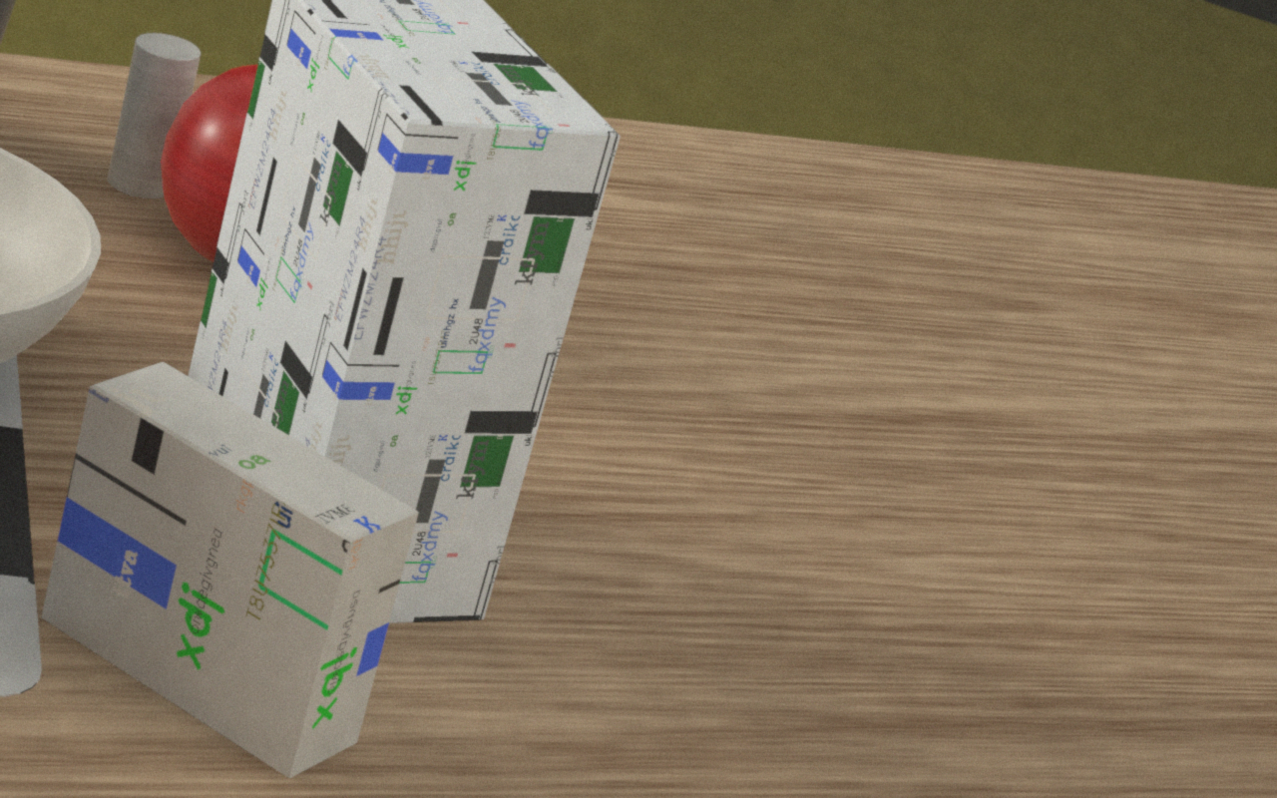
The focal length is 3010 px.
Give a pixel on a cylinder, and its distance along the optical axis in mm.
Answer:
(151, 111), 1055 mm

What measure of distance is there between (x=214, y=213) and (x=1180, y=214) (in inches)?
20.57

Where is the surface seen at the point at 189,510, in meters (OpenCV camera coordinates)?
(-0.115, 0.028, 0.770)

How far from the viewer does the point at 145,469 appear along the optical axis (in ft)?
2.54

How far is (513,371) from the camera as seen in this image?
0.83 meters

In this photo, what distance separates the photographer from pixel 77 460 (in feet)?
2.58

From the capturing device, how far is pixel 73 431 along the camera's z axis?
906 mm

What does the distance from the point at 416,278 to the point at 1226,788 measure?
0.968 ft

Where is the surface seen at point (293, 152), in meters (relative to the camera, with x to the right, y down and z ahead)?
(-0.096, -0.068, 0.834)

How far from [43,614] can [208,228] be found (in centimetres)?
22.8

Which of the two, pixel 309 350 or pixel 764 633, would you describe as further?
pixel 764 633

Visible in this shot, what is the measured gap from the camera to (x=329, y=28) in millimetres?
817

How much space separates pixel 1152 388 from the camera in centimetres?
116.2

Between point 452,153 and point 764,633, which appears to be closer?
point 452,153

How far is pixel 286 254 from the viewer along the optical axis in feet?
2.75

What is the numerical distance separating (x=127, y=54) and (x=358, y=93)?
6.961ft

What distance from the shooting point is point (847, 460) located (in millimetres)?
1032

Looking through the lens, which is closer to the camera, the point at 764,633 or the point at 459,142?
the point at 459,142
